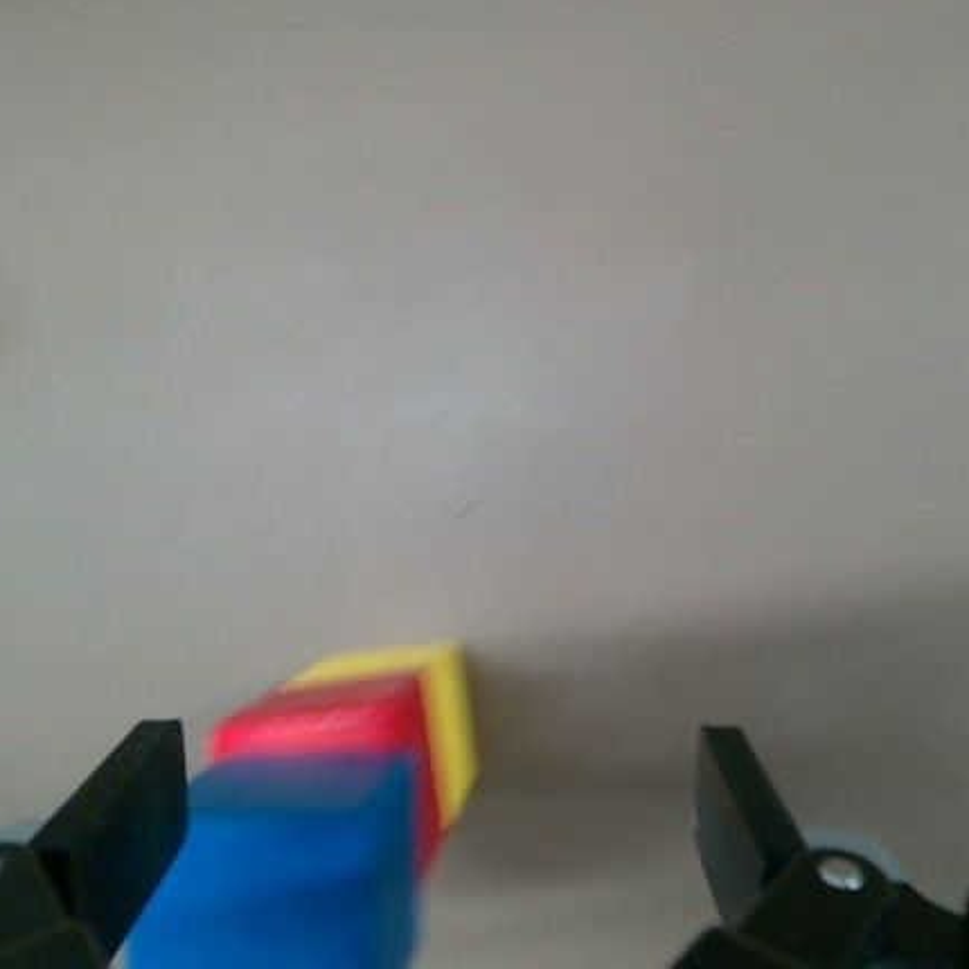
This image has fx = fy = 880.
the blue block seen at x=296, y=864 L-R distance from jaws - left: 3.0 centimetres
